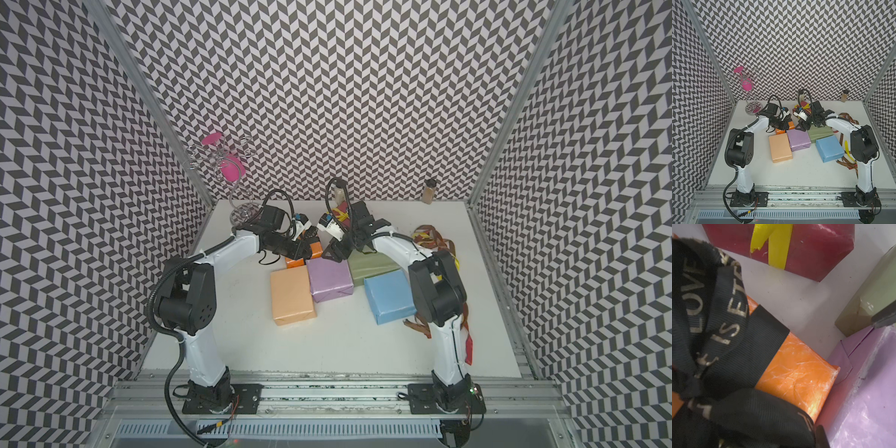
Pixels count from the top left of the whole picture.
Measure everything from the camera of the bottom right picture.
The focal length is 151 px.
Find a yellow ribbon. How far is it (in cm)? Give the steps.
Position in the image: (776, 233)
Edge pixels: (754, 227), (791, 234)
Span in pixels = √((791 - 754)² + (234 - 227)²) = 38 px
Physical span ≈ 3.3 cm
Depth = focal length × physical span / span in pixels = 151 × 3.3 / 38 = 13.1 cm
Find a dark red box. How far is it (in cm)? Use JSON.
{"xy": [811, 233], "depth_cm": 13.6}
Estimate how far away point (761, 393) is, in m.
0.086
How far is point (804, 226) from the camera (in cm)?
13.0
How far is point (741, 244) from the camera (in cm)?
15.4
